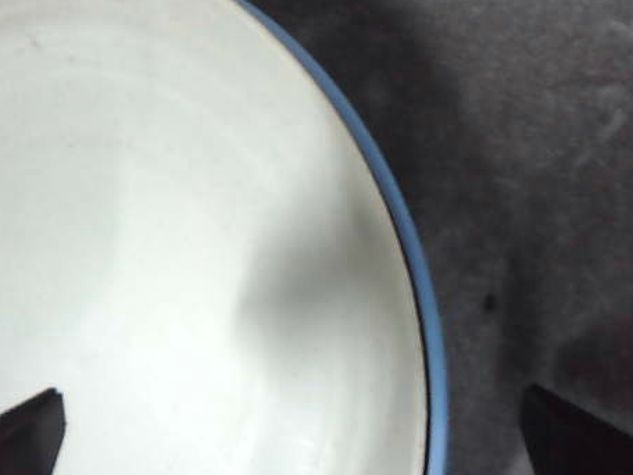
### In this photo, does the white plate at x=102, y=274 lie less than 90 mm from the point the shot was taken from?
No

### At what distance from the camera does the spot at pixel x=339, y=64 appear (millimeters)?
152 mm

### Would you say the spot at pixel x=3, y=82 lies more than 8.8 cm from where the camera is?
Yes

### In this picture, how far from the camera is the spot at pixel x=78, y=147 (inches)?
6.7 in

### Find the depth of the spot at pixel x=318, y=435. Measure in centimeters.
14.1 cm

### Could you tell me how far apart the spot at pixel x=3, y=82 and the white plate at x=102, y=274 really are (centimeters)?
5.9 cm

